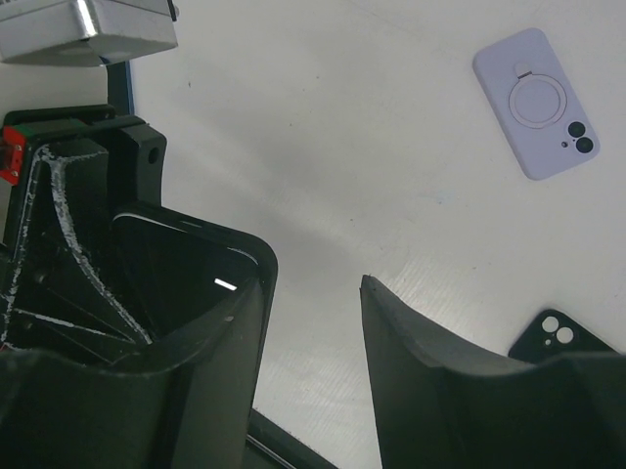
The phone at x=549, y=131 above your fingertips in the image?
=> yes
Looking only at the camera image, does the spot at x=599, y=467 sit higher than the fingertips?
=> no
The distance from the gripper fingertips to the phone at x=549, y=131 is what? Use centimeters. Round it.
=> 37
